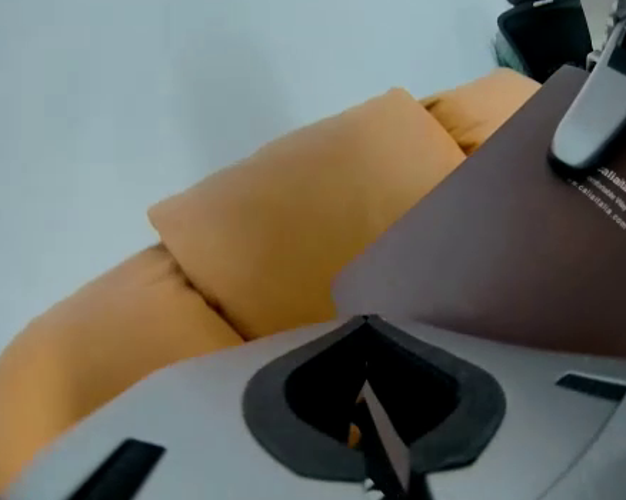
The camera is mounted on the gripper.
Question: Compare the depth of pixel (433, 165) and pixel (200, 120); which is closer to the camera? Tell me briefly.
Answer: Pixel (433, 165) is nearer the lens.

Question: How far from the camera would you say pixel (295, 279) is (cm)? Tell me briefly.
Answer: Roughly 21.7 cm.

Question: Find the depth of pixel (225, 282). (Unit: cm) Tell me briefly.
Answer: About 21.6 cm.

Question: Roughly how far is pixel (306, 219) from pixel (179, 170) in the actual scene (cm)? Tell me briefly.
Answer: Looks like 33.0 cm.

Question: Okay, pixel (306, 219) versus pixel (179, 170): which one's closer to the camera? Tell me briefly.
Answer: It's pixel (306, 219).

